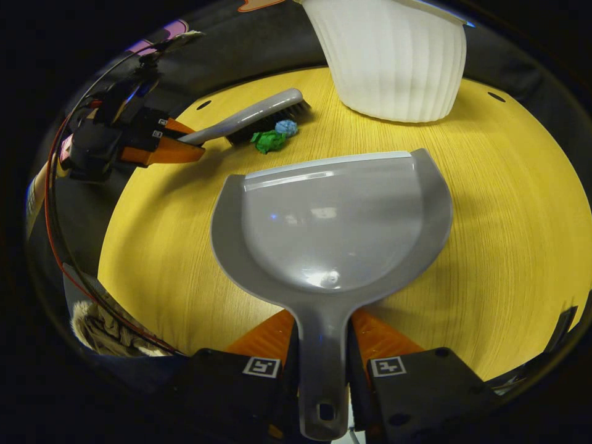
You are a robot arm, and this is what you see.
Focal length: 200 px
Q: Quick check: how far is the dustpan at 331,216 from the broom at 254,114 in centimeters?
A: Roughly 18.3 centimetres.
Q: I wonder if the green paper ball at 267,140 is further away from the camera than the dustpan at 331,216.
A: Yes.
Q: Depth of the spot at pixel 444,156 from the viewer in centimeters?
A: Roughly 17.2 centimetres.
Q: camera to the spot at pixel 431,168 longer than camera to the broom at 254,114?
A: No.
